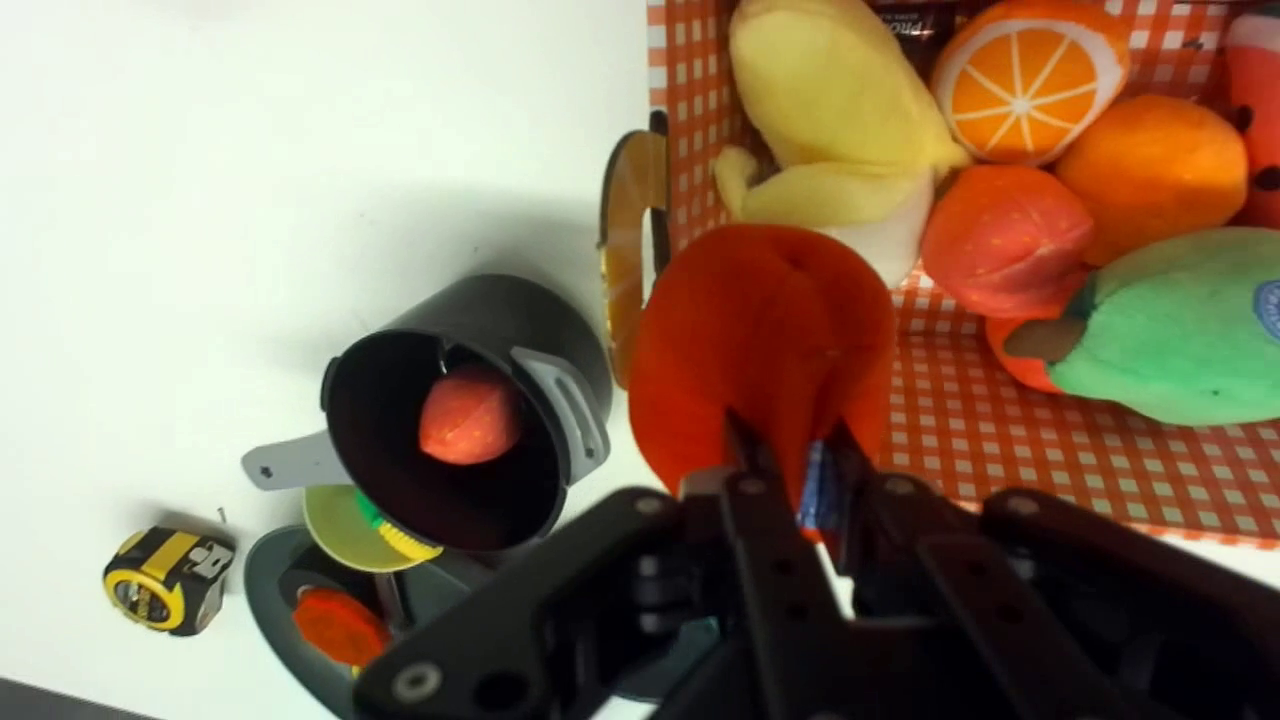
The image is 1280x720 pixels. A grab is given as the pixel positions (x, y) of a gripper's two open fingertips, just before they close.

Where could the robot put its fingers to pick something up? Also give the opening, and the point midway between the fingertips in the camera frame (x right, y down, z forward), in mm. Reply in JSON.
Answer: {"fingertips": [[130, 525], [233, 583]], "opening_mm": 80, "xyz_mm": [-321, 134, 507]}

